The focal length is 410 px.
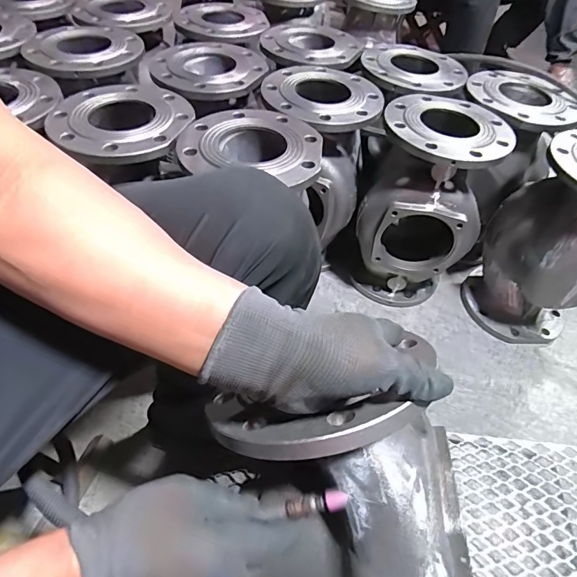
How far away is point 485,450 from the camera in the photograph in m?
0.669

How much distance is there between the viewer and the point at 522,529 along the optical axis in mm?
596

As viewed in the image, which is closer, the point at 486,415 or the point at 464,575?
the point at 464,575

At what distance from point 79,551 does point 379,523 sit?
21.0cm

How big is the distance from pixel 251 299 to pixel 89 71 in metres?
0.670

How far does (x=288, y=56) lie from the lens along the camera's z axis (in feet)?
2.726

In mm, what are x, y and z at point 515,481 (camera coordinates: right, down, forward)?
(350, 299, 635)

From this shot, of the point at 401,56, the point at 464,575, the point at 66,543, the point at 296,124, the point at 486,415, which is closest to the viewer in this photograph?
the point at 66,543

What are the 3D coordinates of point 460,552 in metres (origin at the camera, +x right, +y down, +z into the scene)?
(0.134, 0.206, 0.321)

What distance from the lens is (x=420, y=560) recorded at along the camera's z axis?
307 mm

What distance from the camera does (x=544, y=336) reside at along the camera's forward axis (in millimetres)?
846

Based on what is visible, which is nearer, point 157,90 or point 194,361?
point 194,361

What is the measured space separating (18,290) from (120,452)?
0.438 m

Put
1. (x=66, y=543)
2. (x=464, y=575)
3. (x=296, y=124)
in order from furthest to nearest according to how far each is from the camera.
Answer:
(x=296, y=124), (x=464, y=575), (x=66, y=543)

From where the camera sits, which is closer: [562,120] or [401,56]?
[562,120]

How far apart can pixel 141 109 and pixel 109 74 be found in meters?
0.183

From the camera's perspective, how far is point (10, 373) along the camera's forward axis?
12.53 inches

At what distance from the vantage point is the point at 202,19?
0.893m

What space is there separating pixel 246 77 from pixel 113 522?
712mm

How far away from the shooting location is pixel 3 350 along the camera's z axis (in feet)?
1.051

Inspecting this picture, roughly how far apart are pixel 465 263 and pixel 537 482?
51.6 cm

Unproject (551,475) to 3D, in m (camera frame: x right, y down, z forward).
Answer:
(0.403, 0.287, 0.630)

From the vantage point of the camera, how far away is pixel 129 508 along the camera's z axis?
11.61 inches
